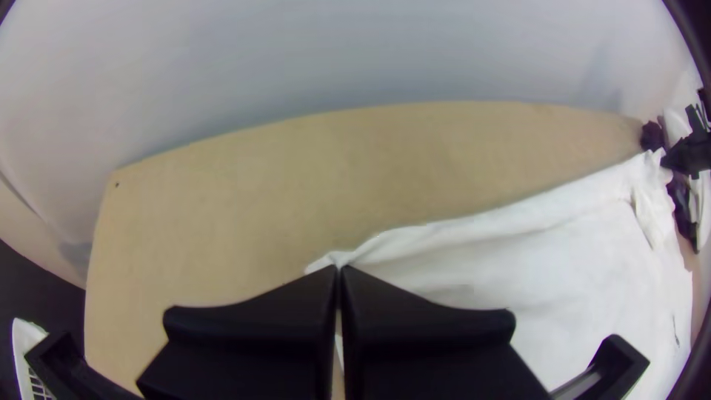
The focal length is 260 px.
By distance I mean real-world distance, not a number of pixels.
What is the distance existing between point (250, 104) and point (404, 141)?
6.70 inches

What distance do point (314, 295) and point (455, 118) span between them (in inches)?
9.77

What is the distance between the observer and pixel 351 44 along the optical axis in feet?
0.741

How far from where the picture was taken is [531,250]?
16.4cm

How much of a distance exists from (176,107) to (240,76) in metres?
0.085

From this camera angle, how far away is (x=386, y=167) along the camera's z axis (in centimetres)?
21.4

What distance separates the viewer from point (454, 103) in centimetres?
25.6

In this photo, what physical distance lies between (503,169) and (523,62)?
0.696 ft

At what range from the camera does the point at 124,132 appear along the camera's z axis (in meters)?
0.232

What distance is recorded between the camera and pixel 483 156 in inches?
8.45

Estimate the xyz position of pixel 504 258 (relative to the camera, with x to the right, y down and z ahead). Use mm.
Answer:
(128, 41, 162)

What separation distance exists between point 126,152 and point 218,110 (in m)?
0.154

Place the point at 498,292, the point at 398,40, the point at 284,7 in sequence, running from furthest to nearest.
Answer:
the point at 398,40 → the point at 284,7 → the point at 498,292

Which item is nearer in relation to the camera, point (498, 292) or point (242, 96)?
point (498, 292)

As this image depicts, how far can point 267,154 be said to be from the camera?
23.0cm

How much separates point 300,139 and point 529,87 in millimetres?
367

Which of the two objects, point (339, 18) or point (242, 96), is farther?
point (242, 96)

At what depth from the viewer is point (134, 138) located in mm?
243

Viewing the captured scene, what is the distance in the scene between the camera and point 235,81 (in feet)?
0.763

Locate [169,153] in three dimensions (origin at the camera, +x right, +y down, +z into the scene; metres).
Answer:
(-0.195, -0.059, 0.246)

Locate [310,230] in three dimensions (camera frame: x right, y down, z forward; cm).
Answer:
(-2.0, 1.9, 18.9)

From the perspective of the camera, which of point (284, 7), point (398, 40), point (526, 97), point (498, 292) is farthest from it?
point (526, 97)
